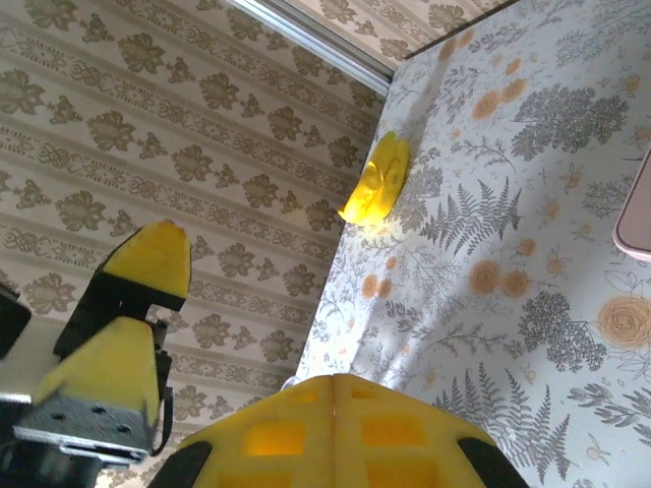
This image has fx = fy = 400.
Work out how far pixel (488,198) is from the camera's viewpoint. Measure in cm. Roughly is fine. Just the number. 47
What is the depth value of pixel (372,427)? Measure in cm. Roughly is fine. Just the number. 7
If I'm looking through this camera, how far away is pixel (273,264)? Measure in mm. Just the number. 793
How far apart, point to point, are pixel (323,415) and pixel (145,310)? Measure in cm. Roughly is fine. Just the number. 26
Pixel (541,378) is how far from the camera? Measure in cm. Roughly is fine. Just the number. 35
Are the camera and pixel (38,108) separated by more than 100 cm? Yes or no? No.
